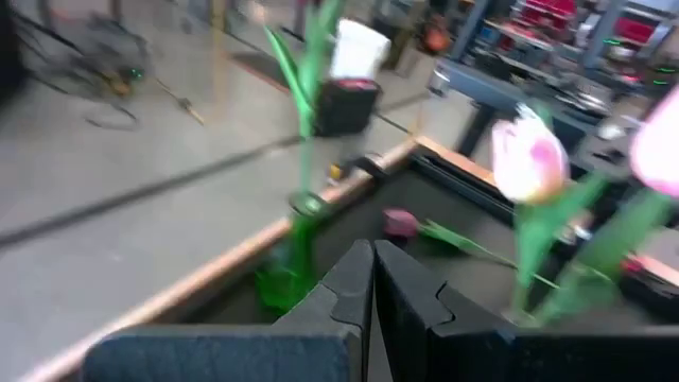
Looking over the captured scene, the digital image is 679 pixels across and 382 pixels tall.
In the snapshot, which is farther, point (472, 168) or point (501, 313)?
point (472, 168)

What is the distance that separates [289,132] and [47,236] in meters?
1.507

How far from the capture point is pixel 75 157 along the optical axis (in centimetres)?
166.4

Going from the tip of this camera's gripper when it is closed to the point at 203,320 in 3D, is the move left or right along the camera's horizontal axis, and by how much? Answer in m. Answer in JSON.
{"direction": "left", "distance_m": 0.148}

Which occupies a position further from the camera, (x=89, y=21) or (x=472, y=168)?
(x=89, y=21)

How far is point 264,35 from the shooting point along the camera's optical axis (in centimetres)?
413.1

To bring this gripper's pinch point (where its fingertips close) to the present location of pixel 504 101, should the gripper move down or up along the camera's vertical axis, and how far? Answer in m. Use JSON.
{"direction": "up", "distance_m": 0.268}

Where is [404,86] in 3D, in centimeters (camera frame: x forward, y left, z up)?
(410.4, -74.4, 128.7)

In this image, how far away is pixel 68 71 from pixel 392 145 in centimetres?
232.4

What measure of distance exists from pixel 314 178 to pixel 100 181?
1076 mm

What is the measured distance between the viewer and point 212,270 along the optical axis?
37.0cm

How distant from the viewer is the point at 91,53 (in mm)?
2552

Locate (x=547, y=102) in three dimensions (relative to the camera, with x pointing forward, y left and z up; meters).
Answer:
(0.899, -0.542, 0.242)

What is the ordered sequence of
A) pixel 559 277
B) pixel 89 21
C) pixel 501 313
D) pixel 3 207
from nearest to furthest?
pixel 501 313 < pixel 559 277 < pixel 3 207 < pixel 89 21

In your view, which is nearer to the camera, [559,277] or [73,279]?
[559,277]

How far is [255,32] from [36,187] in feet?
10.814

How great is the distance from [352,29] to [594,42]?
2.428 metres

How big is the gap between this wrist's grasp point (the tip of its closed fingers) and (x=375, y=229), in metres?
0.417

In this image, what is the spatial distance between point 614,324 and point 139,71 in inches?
118.41

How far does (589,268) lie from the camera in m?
0.187

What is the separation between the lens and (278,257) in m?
0.348

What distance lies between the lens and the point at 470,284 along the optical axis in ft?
1.591

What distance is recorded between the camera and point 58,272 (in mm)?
1189

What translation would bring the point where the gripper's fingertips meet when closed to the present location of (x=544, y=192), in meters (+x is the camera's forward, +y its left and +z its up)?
(0.080, -0.102, 0.020)

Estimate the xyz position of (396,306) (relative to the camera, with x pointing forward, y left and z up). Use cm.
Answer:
(7.8, -1.2, -2.5)

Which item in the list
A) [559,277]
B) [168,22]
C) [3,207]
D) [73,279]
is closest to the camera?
[559,277]

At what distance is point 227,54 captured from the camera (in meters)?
3.342
